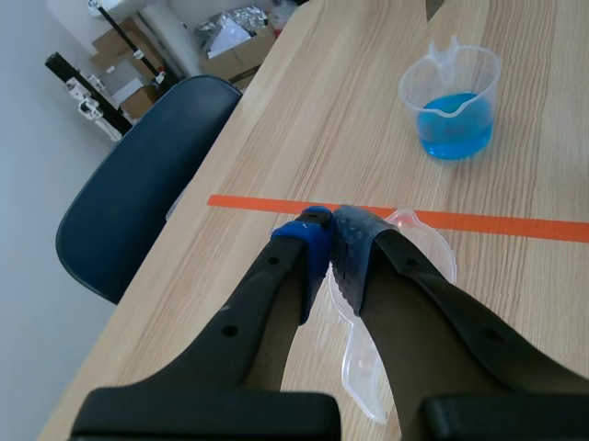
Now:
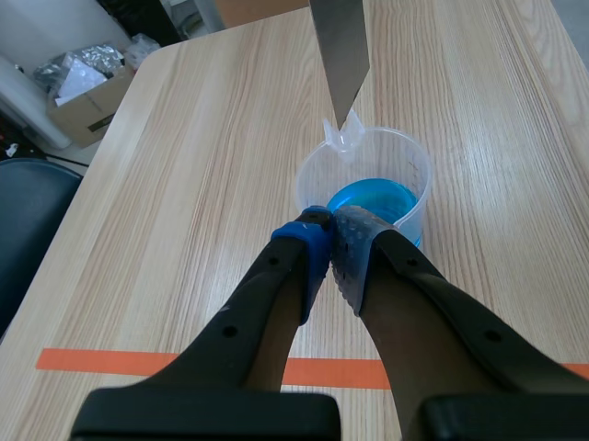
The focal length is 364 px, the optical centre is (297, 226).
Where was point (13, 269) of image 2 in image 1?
[191, 152]
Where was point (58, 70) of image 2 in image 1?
[213, 27]
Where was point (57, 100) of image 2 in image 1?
[209, 53]
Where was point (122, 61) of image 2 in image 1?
[266, 21]
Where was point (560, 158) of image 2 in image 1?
out of view
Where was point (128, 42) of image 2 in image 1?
[272, 4]
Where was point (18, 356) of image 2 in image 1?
[196, 198]
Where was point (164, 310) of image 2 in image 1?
[293, 176]
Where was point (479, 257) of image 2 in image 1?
[536, 154]
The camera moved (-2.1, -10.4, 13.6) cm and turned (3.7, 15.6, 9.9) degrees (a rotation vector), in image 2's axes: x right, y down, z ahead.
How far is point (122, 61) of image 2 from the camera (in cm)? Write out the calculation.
In image 1: (266, 21)
Lens distortion: small
Corrected for the turn = (266, 21) rotated by (-3.7, -15.6, -9.9) degrees = (129, 54)
Shift in x = 129 - 122 = 7 px, too small to triangulate
Depth ≈ 194.1 cm
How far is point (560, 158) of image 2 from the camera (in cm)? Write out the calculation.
In image 1: out of view, so can't triangulate
Depth ≈ 30.4 cm
